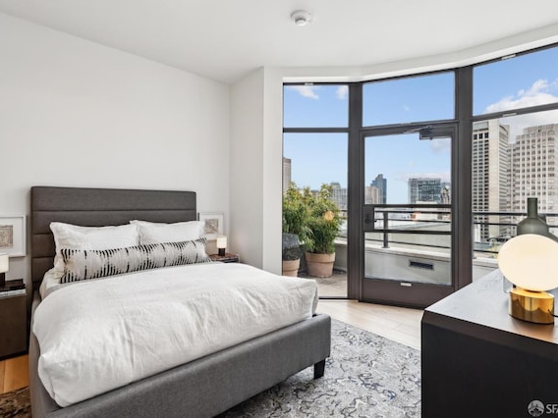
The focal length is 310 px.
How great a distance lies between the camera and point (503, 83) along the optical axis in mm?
3178

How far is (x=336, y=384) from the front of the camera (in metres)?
2.08

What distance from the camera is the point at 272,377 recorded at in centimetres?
182

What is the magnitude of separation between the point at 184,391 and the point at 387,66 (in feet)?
12.2

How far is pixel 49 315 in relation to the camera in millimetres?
1631

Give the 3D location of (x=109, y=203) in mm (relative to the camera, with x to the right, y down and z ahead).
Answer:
(-1711, -55, 3176)

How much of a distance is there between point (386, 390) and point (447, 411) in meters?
1.39

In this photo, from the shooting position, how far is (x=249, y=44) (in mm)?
3237

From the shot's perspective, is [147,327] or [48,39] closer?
[147,327]

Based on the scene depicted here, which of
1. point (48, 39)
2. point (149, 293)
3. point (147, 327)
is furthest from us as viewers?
point (48, 39)

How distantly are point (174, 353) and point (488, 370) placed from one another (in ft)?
4.17

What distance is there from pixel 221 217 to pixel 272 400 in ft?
8.59

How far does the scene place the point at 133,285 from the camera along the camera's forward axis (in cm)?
201

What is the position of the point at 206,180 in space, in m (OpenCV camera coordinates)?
(-0.93, -0.37, 4.06)

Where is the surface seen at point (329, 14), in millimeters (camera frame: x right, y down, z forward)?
(434, -1670, 2686)

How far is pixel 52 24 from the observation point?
9.42ft

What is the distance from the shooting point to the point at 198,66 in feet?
12.2

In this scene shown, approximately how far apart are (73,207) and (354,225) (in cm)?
303

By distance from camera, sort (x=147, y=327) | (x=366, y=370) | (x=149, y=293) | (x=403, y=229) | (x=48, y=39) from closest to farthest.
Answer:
(x=147, y=327) → (x=149, y=293) → (x=366, y=370) → (x=48, y=39) → (x=403, y=229)

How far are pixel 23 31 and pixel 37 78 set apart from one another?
1.33 ft

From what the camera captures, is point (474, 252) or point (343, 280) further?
point (343, 280)

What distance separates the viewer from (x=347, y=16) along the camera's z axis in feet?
8.89

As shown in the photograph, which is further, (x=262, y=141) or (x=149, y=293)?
(x=262, y=141)
